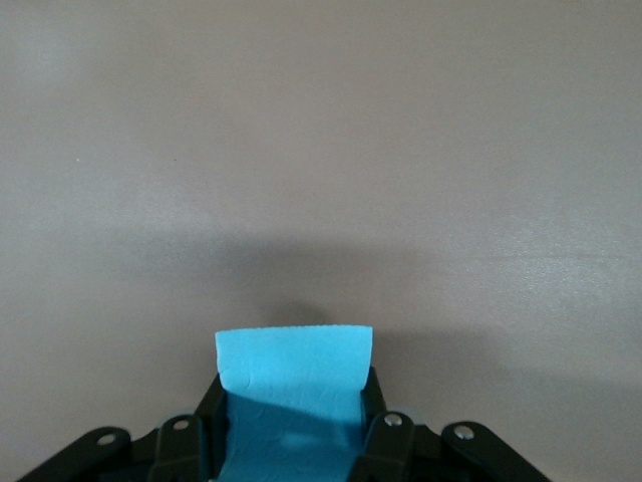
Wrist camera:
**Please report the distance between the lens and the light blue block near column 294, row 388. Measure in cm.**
Roughly 13.5 centimeters.

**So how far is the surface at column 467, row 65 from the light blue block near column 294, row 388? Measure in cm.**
Roughly 21.3 centimeters.

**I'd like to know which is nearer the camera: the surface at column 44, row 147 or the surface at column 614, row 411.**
The surface at column 614, row 411.

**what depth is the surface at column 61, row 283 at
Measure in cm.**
Roughly 28.7 centimeters.

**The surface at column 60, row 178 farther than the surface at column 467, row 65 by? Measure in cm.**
Roughly 5.7 centimeters.

